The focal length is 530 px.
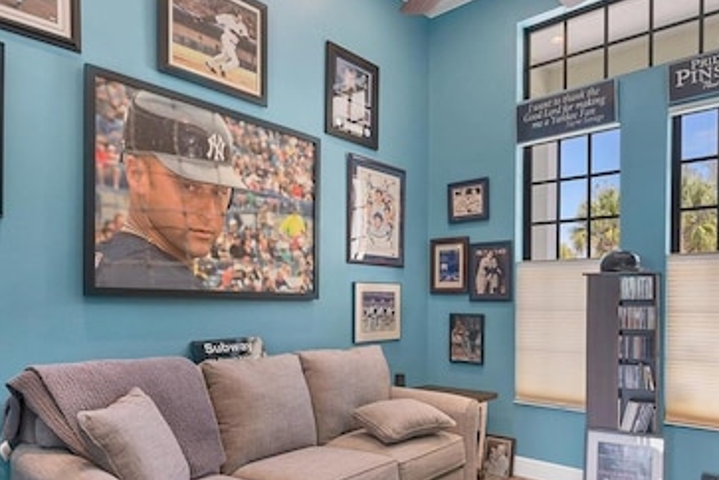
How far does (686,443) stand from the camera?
2908 mm

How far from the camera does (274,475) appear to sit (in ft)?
7.37

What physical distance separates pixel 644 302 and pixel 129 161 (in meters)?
2.81

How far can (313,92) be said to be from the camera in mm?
3703

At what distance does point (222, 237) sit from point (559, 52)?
107 inches

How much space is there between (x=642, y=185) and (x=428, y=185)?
5.68 feet

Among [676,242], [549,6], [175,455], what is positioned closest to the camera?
[175,455]

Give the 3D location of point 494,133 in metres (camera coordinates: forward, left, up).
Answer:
(4.10, -1.05, 0.79)

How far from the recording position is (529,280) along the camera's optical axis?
379 centimetres

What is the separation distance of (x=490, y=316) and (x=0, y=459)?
3.06 m

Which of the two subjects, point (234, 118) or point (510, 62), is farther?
point (510, 62)

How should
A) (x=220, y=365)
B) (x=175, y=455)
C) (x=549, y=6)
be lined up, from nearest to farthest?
(x=175, y=455) → (x=220, y=365) → (x=549, y=6)

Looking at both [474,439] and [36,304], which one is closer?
[36,304]

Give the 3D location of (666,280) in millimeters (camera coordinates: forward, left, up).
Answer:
(3109, -1915, -257)

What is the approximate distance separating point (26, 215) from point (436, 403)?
2.27 metres

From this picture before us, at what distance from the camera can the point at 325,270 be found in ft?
12.0

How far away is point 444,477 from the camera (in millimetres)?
2729

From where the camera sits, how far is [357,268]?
153 inches

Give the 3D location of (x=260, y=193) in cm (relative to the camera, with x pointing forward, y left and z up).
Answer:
(328, 57, 25)

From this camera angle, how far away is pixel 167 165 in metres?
2.89

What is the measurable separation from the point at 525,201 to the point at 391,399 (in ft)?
6.03

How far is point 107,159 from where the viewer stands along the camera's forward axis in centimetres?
270

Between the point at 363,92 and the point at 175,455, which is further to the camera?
the point at 363,92
